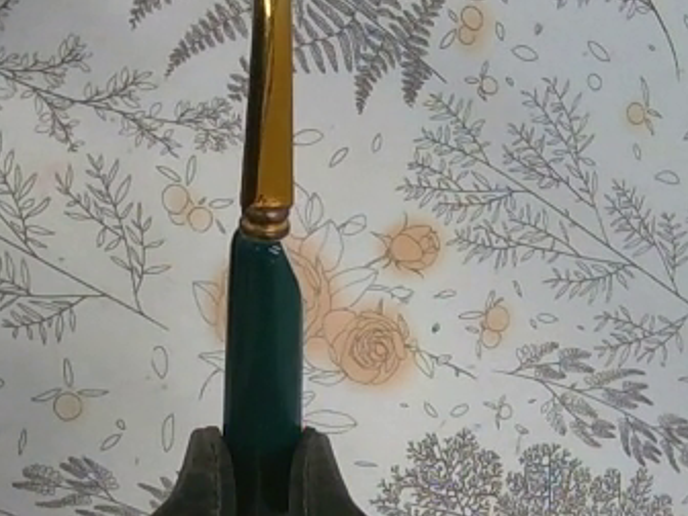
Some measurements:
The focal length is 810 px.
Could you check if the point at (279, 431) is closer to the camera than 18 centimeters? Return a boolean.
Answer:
True
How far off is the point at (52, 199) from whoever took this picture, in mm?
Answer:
I'd estimate 251 millimeters.
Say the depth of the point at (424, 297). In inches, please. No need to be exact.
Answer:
That's 12 inches.
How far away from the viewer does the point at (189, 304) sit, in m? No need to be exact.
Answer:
I'd estimate 0.27 meters.
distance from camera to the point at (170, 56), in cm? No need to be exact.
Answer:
I'd say 26 centimeters.
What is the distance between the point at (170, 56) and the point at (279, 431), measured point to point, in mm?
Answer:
~170 millimeters
